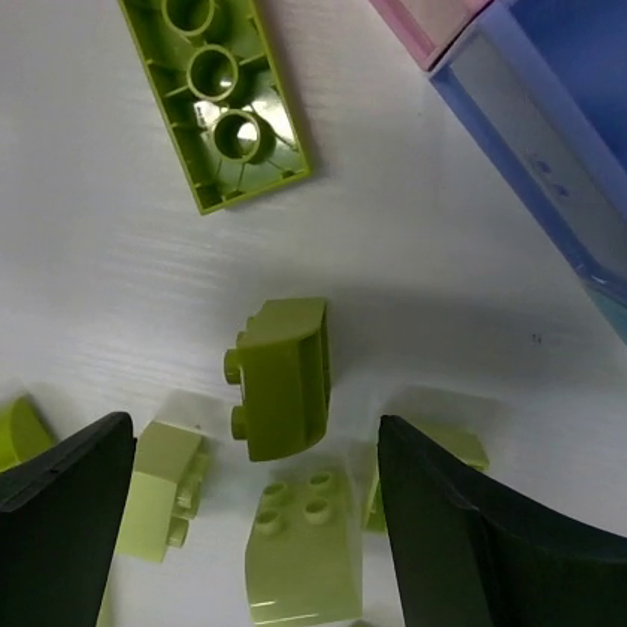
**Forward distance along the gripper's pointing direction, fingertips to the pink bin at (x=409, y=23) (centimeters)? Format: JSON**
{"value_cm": 8.1}

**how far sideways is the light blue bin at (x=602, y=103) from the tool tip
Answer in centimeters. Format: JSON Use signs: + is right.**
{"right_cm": 9.2}

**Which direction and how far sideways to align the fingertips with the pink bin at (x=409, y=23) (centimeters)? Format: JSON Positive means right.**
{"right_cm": 4.0}

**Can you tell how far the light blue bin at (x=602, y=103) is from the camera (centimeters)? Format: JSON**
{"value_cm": 15.3}

